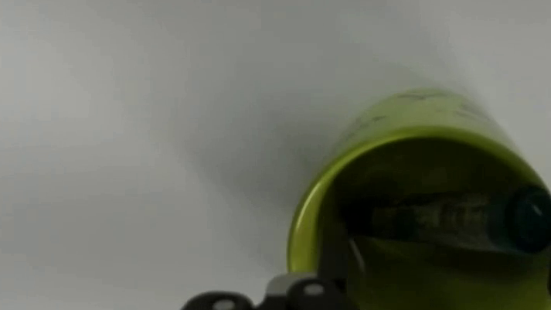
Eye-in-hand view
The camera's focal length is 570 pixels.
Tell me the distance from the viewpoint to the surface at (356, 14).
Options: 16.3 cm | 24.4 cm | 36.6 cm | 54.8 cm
24.4 cm
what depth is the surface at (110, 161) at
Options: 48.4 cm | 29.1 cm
29.1 cm
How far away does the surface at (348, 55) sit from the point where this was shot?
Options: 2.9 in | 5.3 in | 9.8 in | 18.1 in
9.8 in
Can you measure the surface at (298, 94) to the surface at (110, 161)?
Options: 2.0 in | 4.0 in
4.0 in
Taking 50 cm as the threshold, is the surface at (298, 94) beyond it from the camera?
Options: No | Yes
No
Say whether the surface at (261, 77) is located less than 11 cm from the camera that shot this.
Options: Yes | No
No
